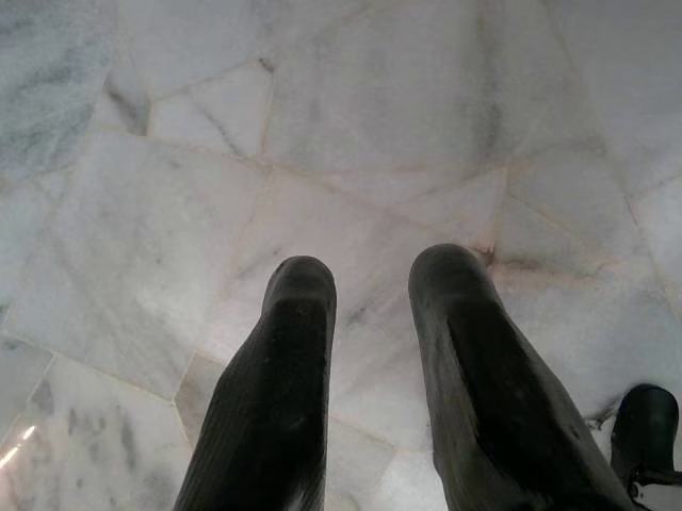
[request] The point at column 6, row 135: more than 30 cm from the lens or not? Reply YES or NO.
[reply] YES
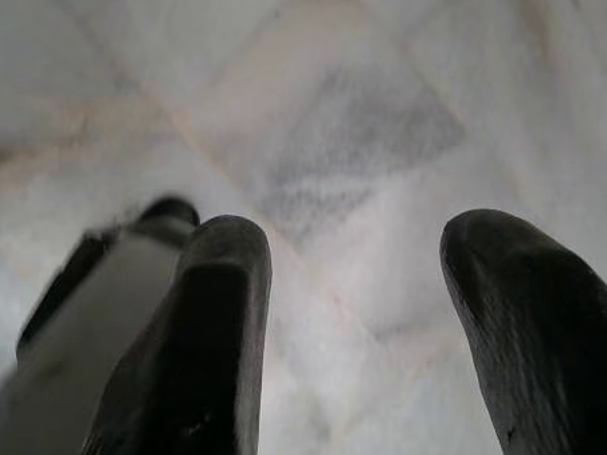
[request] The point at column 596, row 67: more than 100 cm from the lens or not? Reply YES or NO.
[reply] NO
